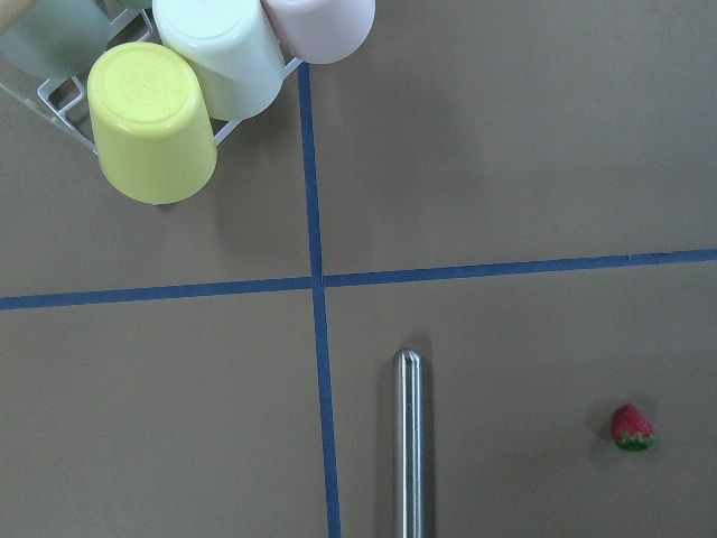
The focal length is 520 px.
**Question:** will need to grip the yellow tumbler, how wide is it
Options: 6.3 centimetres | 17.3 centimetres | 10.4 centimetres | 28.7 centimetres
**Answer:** 6.3 centimetres

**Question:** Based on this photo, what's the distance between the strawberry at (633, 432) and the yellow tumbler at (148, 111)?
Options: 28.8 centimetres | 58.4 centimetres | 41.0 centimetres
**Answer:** 41.0 centimetres

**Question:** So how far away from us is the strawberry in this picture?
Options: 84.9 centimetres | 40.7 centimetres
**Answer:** 40.7 centimetres

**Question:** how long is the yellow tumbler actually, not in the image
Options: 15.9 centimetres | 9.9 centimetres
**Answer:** 9.9 centimetres

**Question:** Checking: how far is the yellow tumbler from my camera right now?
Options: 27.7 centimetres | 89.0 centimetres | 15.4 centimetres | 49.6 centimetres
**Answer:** 27.7 centimetres

